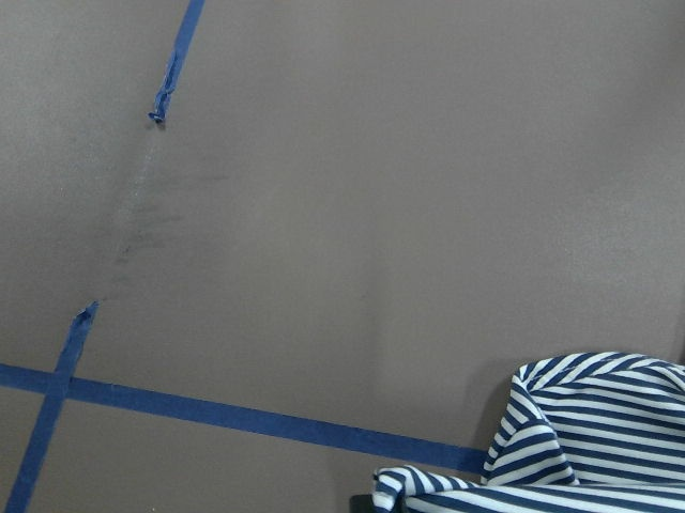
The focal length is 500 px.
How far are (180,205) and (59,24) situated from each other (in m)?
0.162

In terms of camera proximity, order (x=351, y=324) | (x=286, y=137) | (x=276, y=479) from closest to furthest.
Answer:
(x=276, y=479), (x=351, y=324), (x=286, y=137)

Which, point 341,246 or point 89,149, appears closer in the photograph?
point 341,246

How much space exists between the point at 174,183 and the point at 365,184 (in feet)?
0.341

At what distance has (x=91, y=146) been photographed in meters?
0.282

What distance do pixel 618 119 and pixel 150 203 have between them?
26.1cm

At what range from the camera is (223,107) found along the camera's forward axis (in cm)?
28.9

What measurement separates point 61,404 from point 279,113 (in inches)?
7.37

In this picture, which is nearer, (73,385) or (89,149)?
(73,385)

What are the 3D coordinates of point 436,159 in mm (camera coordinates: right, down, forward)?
(51, -54, 272)

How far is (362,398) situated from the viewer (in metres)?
0.229

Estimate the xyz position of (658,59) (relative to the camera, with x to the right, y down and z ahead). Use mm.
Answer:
(185, -118, 290)

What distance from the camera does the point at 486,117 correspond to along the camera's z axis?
0.919ft

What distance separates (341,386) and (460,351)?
58mm

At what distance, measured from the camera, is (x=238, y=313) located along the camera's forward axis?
0.804ft

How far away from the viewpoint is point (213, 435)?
0.741ft

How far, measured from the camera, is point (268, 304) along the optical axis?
0.246 m

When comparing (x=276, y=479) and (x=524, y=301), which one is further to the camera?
(x=524, y=301)

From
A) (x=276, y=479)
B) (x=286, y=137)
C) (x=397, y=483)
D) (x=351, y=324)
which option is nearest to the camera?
(x=397, y=483)

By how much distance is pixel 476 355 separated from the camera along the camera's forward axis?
0.768 ft

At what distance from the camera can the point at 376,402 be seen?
0.228m

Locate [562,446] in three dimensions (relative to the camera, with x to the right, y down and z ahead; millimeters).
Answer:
(95, 81, 215)

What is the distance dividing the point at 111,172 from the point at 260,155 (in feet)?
0.272
